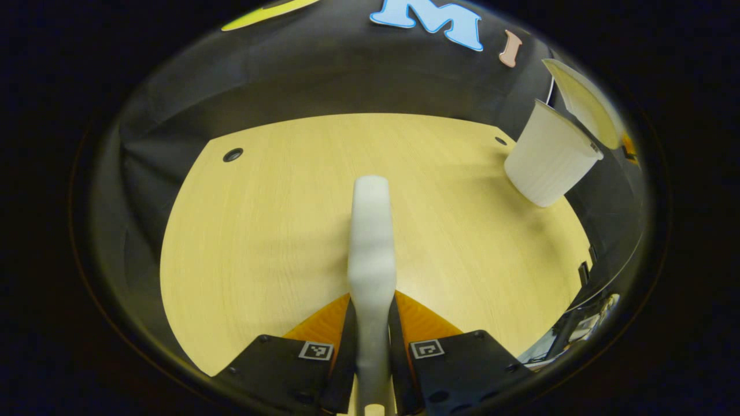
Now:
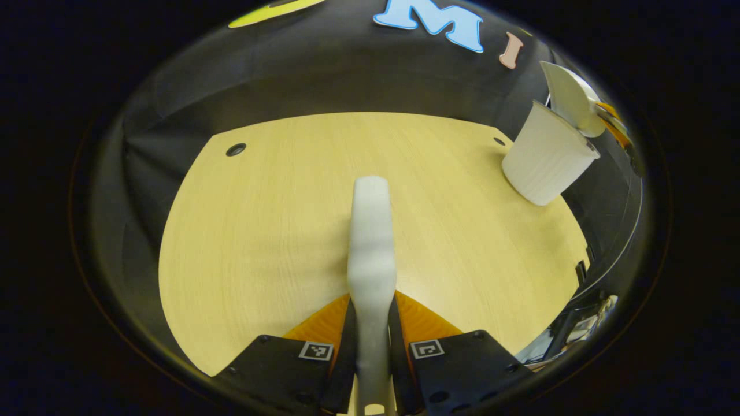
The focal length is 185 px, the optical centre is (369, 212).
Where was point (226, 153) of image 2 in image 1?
[224, 159]
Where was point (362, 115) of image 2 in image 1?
[361, 117]
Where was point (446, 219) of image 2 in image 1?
[447, 222]
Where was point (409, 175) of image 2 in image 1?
[409, 178]
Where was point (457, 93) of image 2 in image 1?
[456, 93]
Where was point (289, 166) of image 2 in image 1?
[287, 170]
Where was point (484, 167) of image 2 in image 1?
[485, 167]
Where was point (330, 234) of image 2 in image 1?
[329, 240]
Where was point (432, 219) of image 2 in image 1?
[434, 223]
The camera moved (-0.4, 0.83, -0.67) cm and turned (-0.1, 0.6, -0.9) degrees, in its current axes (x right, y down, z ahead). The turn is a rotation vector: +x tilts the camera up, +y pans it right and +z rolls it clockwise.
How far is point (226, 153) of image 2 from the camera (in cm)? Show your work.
Same point in image 1: (224, 159)
Lens distortion: too large to triangulate
Depth by eye ≈ 35.4 cm
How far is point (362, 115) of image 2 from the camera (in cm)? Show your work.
Same point in image 1: (361, 117)
Lens distortion: too large to triangulate
Depth by eye ≈ 50.9 cm
